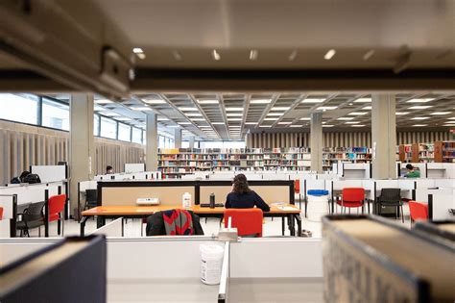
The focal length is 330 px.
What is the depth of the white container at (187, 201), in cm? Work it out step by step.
Edge pixels: (187, 192), (187, 208)
Physical size across the view ~ 24.9 cm
Apparent size = 208 - 192 = 16 px
Depth = focal length * physical size / apparent size = 330 * 24.9 / 16 = 513.6 cm
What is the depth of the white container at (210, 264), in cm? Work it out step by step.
Edge pixels: (211, 243), (211, 284)
Physical size across the view ~ 23.9 cm
Apparent size = 284 - 243 = 41 px
Depth = focal length * physical size / apparent size = 330 * 23.9 / 41 = 192.4 cm
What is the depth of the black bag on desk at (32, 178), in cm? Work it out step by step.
Edge pixels: (23, 180), (41, 180)
Physical size across the view ~ 39.8 cm
Apparent size = 41 - 23 = 18 px
Depth = focal length * physical size / apparent size = 330 * 39.8 / 18 = 729.7 cm
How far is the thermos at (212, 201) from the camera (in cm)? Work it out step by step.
Edge pixels: (212, 192), (212, 207)
Physical size across the view ~ 22.3 cm
Apparent size = 207 - 192 = 15 px
Depth = focal length * physical size / apparent size = 330 * 22.3 / 15 = 490.6 cm
